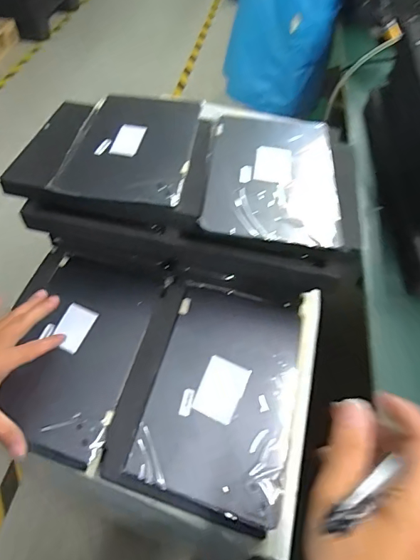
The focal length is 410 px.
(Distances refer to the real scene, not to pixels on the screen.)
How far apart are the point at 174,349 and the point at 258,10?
3.174 feet

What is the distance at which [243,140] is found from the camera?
584 mm

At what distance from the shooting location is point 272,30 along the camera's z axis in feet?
3.322

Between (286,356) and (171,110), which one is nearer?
(286,356)

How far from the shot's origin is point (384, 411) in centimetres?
30.7

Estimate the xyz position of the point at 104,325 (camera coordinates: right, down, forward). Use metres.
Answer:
(-0.147, 0.059, 0.566)

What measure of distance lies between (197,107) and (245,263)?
0.951ft

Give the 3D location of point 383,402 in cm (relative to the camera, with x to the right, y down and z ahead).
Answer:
(11.6, 7.9, 31.1)

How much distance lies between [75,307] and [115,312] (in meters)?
0.056

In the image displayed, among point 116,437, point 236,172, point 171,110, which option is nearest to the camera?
point 116,437

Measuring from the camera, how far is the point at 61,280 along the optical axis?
1.962 feet

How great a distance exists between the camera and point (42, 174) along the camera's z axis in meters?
0.522

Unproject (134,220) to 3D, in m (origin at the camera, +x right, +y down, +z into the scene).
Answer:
(-0.103, -0.083, 0.541)

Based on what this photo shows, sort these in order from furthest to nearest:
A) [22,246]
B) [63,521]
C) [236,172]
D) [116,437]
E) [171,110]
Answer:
[22,246], [63,521], [171,110], [236,172], [116,437]

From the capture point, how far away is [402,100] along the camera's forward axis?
700mm

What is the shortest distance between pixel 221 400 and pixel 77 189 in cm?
31.8

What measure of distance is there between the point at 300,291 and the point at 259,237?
0.387 feet

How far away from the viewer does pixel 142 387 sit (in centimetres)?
53.0

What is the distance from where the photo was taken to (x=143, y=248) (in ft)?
1.809

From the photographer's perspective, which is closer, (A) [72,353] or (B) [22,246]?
(A) [72,353]

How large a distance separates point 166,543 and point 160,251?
0.717 meters

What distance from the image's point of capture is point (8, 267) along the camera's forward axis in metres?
1.347
